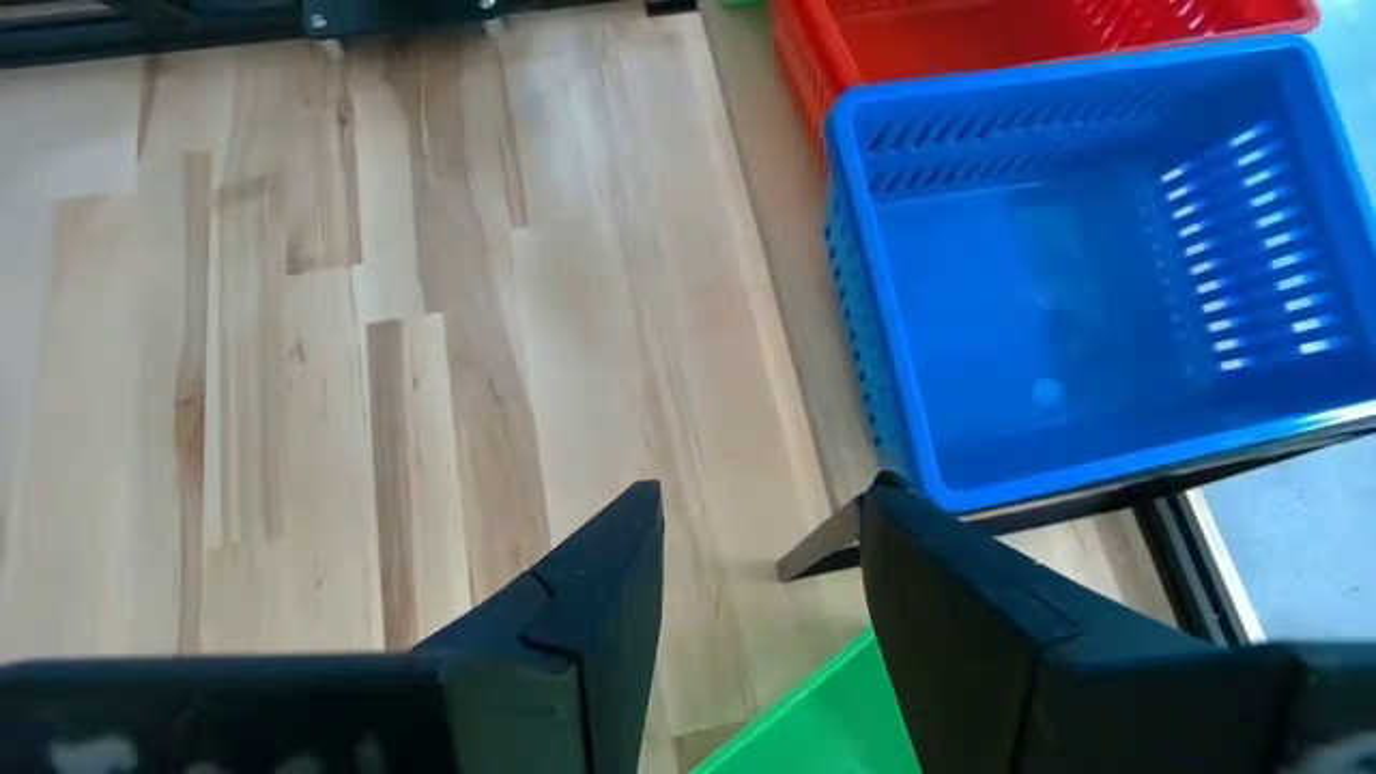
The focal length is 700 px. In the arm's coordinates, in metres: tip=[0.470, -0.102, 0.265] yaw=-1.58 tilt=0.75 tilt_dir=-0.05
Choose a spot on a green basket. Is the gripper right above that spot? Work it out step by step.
Green basket: at (833, 732)
Where the gripper would land: (704, 622)
Error right in the picture: about 0.064 m
Error up in the picture: about -0.051 m
Picture right, in the arm's axes = (cos(yaw), sin(yaw)) = (cos(-1.58), sin(-1.58)) = (-0.009, -1.000)
Picture up, in the arm's axes = (-sin(yaw), cos(yaw)) = (1.000, -0.009)
Move = error right * picture right + error up * picture up = 0.064 * (-0.009, -1.000) + (-0.051) * (1.000, -0.009) = (-0.052, -0.064) m
Target = tip + move = (0.470, -0.102) + (-0.052, -0.064) = (0.418, -0.166) m
Distance to move = sqrt((-0.052)^2 + (-0.064)^2) = 0.082 m
Lined up (within 0.02 m)? 0.082 >= 0.02, so no
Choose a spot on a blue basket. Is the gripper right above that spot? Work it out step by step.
Blue basket: at (1101, 250)
Where the gripper would land: (704, 622)
Error right in the picture: about 0.145 m
Error up in the picture: about 0.125 m
Picture right, in the arm's axes = (cos(yaw), sin(yaw)) = (cos(-1.58), sin(-1.58)) = (-0.009, -1.000)
Picture up, in the arm's axes = (-sin(yaw), cos(yaw)) = (1.000, -0.009)
Move = error right * picture right + error up * picture up = 0.145 * (-0.009, -1.000) + 0.125 * (1.000, -0.009) = (0.124, -0.146) m
Target = tip + move = (0.470, -0.102) + (0.124, -0.146) = (0.594, -0.248) m
Distance to move = sqrt(0.124^2 + (-0.146)^2) = 0.192 m
Lined up (within 0.02 m)? 0.192 >= 0.02, so no
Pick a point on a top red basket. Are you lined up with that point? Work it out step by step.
Top red basket: at (938, 50)
Where the gripper would land: (704, 622)
Error right in the picture: about 0.107 m
Error up in the picture: about 0.254 m
Picture right, in the arm's axes = (cos(yaw), sin(yaw)) = (cos(-1.58), sin(-1.58)) = (-0.009, -1.000)
Picture up, in the arm's axes = (-sin(yaw), cos(yaw)) = (1.000, -0.009)
Move = error right * picture right + error up * picture up = 0.107 * (-0.009, -1.000) + 0.254 * (1.000, -0.009) = (0.253, -0.109) m
Target = tip + move = (0.470, -0.102) + (0.253, -0.109) = (0.723, -0.211) m
Distance to move = sqrt(0.253^2 + (-0.109)^2) = 0.275 m
Lined up (within 0.02 m)? 0.275 >= 0.02, so no
